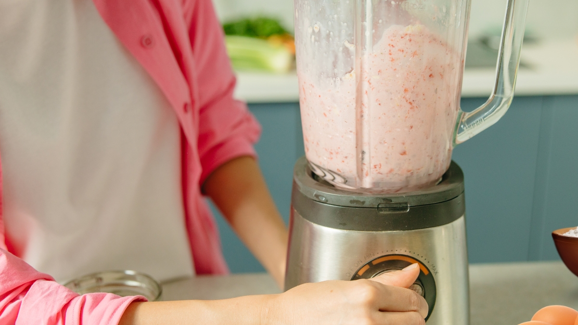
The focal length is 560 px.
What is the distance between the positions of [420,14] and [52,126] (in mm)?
465

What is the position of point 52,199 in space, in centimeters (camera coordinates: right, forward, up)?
(-31, 72, -5)

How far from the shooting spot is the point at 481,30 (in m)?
2.07

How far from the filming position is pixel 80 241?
30.2 inches

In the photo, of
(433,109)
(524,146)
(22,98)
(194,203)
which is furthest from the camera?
(524,146)

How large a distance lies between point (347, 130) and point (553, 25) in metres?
1.84

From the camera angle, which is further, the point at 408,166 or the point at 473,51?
the point at 473,51

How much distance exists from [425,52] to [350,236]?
18cm

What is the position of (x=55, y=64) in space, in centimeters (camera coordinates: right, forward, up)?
(-29, 69, 12)

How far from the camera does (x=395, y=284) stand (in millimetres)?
506

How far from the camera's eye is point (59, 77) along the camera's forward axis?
2.28ft

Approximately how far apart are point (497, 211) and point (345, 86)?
1.31 m

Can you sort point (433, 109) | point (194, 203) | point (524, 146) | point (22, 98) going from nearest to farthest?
point (433, 109), point (22, 98), point (194, 203), point (524, 146)

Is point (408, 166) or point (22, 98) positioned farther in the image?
point (22, 98)

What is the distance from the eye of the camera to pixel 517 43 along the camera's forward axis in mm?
531

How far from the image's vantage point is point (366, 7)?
0.49 meters

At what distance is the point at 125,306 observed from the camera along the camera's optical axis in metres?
0.49

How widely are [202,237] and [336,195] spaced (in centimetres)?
45

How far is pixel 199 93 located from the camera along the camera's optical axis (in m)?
0.87

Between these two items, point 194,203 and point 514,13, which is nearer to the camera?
point 514,13

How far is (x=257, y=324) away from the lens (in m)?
0.49

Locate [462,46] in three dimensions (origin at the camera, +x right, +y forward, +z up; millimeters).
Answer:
(166, 533, 111)

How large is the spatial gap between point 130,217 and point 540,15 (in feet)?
5.88
